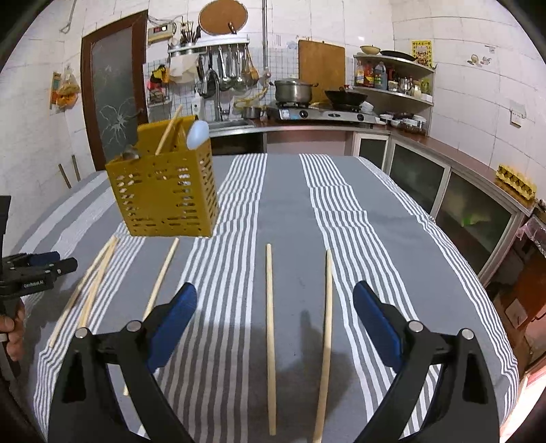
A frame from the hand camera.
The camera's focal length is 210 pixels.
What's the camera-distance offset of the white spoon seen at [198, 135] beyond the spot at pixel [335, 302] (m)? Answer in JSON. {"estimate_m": 0.070}
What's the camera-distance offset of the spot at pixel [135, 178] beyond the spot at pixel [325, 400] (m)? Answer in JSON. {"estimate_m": 0.121}
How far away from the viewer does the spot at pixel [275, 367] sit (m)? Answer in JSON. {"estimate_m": 0.148}
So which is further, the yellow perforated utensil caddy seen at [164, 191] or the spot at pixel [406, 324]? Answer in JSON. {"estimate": "yellow perforated utensil caddy seen at [164, 191]"}
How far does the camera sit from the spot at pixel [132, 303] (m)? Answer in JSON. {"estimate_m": 0.192}
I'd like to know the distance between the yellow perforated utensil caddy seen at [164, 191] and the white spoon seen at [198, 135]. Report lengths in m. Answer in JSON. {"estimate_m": 0.095}
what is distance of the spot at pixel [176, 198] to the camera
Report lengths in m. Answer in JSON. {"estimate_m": 0.260}
